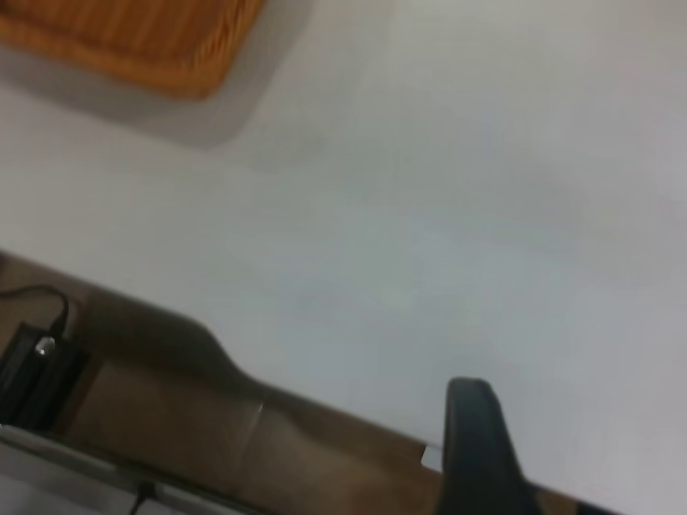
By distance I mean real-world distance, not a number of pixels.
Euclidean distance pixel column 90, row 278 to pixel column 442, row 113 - 285 mm
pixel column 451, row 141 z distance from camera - 494 mm
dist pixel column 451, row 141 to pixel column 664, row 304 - 190 mm
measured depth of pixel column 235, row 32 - 432 mm
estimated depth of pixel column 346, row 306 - 457 mm
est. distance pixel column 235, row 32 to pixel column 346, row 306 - 198 mm
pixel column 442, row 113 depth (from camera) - 501 mm
